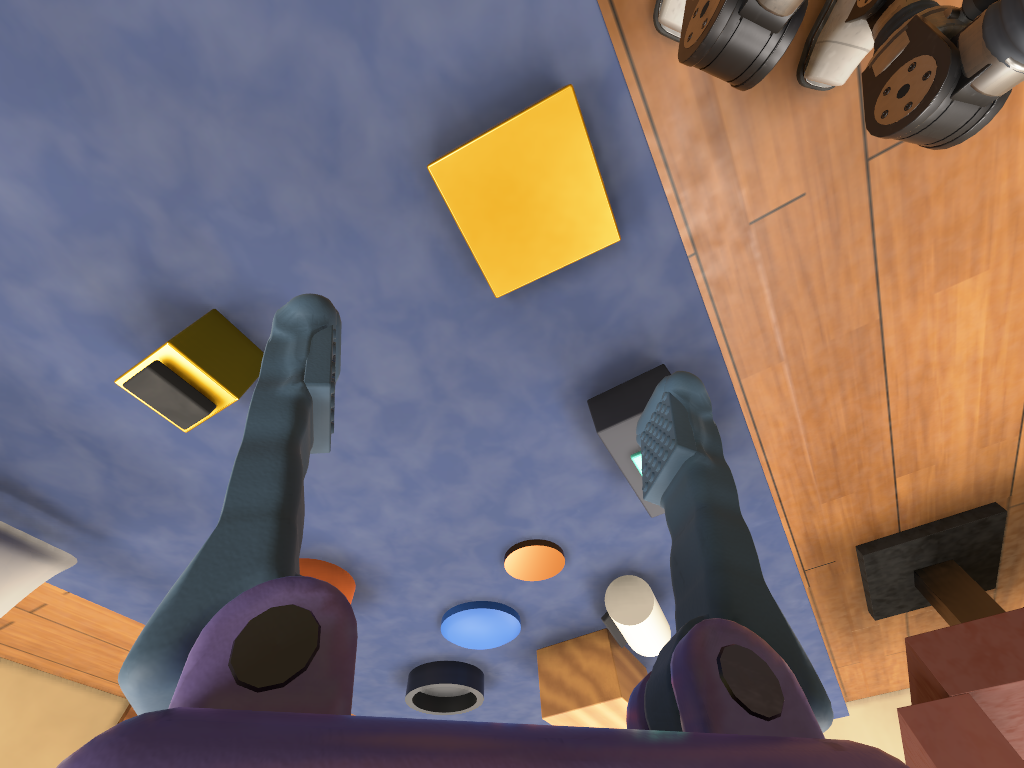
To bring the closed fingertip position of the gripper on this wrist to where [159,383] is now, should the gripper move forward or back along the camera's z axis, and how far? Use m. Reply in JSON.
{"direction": "forward", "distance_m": 0.155}

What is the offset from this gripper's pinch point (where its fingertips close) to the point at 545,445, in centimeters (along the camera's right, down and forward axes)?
(3.8, 6.9, 29.8)

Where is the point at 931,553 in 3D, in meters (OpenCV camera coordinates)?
(1.881, 0.760, 1.838)

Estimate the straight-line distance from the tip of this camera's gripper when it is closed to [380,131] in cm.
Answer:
22.9

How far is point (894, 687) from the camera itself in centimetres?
282.9

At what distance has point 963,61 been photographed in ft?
1.889

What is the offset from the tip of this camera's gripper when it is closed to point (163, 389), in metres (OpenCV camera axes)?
(-0.247, 0.008, 0.158)

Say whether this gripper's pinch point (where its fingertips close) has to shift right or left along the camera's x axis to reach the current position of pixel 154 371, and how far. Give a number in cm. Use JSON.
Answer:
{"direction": "left", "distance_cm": 24.7}

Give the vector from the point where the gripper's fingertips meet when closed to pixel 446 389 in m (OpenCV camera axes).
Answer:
(-0.059, 0.009, 0.254)

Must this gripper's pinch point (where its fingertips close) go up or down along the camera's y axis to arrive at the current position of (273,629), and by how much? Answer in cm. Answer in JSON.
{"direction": "down", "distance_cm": 3.4}

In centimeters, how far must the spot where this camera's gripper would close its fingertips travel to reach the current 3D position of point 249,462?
7.9

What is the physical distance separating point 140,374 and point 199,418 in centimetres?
4.6

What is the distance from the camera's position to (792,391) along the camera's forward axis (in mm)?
1362

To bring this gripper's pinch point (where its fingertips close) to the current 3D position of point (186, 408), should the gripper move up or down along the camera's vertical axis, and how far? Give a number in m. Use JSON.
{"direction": "down", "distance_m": 0.022}

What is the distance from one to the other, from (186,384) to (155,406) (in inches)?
1.08

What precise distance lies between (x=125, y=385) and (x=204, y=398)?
47 mm

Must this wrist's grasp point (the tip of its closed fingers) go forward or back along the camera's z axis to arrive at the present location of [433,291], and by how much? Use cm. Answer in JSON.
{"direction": "forward", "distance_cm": 19.9}

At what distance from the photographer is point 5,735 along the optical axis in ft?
6.750

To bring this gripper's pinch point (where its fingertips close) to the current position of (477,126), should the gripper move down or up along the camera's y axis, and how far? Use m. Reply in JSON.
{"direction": "up", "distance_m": 0.167}

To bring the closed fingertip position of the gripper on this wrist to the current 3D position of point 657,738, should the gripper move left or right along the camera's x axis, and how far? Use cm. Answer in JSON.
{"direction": "right", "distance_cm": 1.8}
